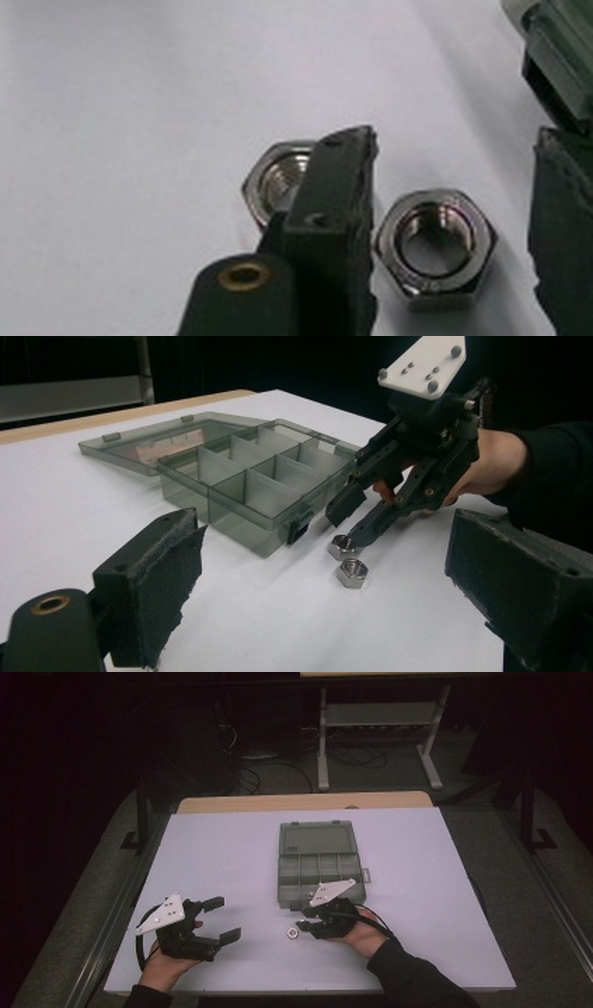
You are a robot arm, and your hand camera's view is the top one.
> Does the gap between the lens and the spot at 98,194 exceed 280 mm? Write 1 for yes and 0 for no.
0
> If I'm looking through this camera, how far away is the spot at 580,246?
Roughly 70 mm
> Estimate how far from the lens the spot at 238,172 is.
Roughly 144 mm
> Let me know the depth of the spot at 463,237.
Roughly 121 mm
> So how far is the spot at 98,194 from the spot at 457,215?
Roughly 82 mm
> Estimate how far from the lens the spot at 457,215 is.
Roughly 119 mm
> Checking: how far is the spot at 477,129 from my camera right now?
Roughly 136 mm
